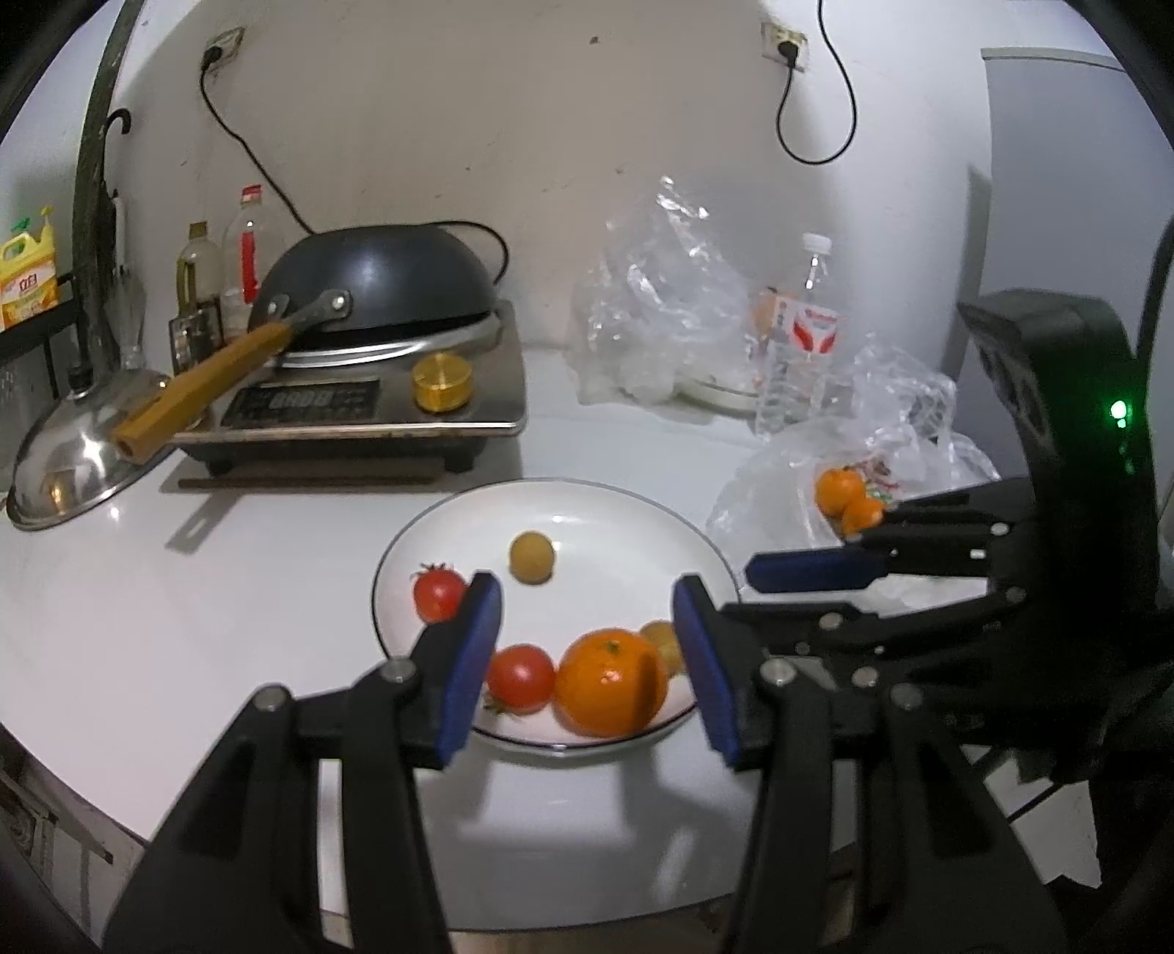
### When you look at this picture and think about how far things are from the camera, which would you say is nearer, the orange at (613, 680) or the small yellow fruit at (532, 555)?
orange

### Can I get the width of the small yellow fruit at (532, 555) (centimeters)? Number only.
2.4

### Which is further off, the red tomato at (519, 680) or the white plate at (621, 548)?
white plate

